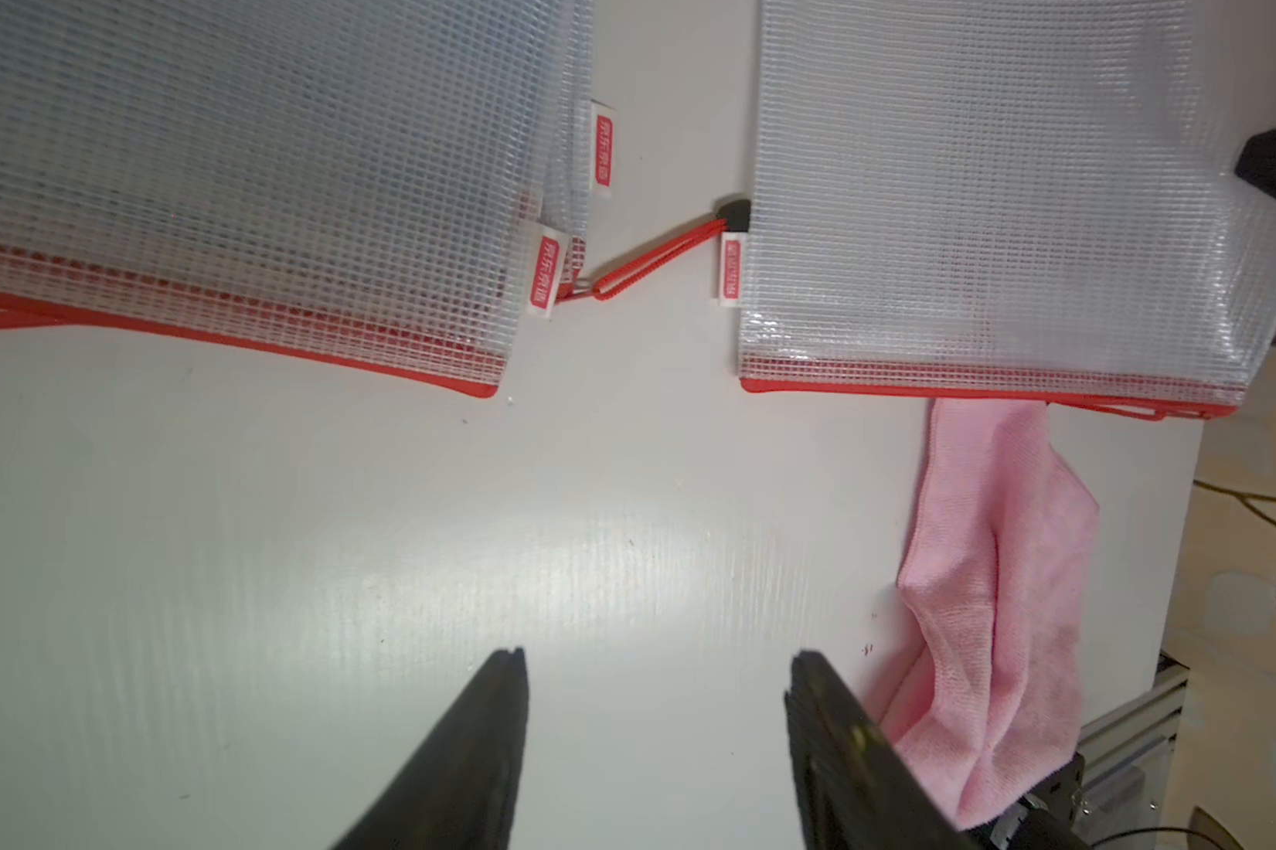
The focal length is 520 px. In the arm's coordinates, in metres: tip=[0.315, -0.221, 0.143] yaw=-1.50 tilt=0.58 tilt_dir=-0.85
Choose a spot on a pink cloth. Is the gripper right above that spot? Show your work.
Pink cloth: at (993, 577)
Where the gripper would land: (510, 481)
Offset right in the picture ~ 0.290 m
Offset up in the picture ~ -0.094 m
Picture right, in the arm's axes = (cos(yaw), sin(yaw)) = (cos(-1.50), sin(-1.50)) = (0.071, -0.997)
Picture up, in the arm's axes = (-sin(yaw), cos(yaw)) = (0.997, 0.071)
Move = offset right * picture right + offset up * picture up = 0.290 * (0.071, -0.997) + (-0.094) * (0.997, 0.071) = (-0.073, -0.296) m
Goal = tip + move = (0.315, -0.221) + (-0.073, -0.296) = (0.242, -0.517) m
Distance to move = sqrt((-0.073)**2 + (-0.296)**2) = 0.305 m
Lined up (within 0.02 m)? 0.305 >= 0.02, so no
